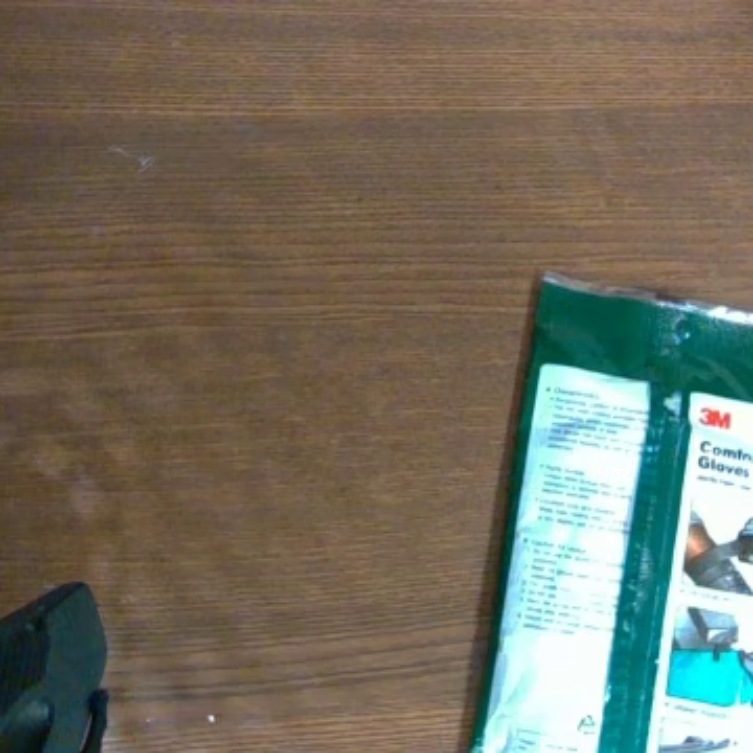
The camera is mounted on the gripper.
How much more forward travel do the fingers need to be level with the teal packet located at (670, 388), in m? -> 0.212 metres
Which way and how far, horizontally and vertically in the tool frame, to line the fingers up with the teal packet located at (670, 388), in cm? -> right: 10.7 centimetres, then down: 7.2 centimetres
